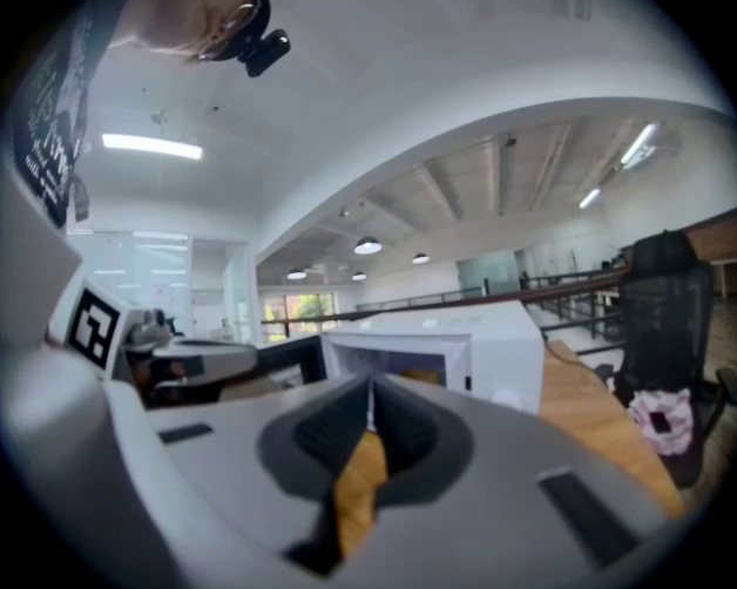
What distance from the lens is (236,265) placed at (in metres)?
2.900

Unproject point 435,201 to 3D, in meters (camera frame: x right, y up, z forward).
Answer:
(1.911, 2.632, 4.429)

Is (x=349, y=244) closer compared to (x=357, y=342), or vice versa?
(x=357, y=342)

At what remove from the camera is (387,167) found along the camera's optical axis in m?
1.258

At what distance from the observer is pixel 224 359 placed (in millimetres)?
126

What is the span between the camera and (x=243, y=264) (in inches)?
105.27

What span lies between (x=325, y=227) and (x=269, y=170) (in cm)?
239.1

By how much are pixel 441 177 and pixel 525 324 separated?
460.4 cm

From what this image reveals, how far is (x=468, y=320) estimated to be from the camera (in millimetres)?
275

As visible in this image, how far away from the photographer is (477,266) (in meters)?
5.198

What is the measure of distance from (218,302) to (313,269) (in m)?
3.130

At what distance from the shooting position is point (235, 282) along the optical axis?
296.1cm

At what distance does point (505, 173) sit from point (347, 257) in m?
5.585

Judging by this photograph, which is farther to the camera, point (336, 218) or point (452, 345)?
point (336, 218)

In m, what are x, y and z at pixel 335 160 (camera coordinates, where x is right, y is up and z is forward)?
(-0.361, 1.426, 1.575)

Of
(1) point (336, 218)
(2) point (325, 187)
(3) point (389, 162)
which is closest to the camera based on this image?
(3) point (389, 162)

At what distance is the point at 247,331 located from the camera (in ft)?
8.843

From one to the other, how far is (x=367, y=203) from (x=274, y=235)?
8.428ft

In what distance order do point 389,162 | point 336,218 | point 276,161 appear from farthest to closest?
point 336,218 > point 276,161 > point 389,162

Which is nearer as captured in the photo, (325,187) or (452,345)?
(452,345)

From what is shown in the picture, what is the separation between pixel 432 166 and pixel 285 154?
2.917m

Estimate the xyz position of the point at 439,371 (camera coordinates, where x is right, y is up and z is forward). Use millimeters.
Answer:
(187, -205, 430)

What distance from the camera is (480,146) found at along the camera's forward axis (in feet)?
7.809
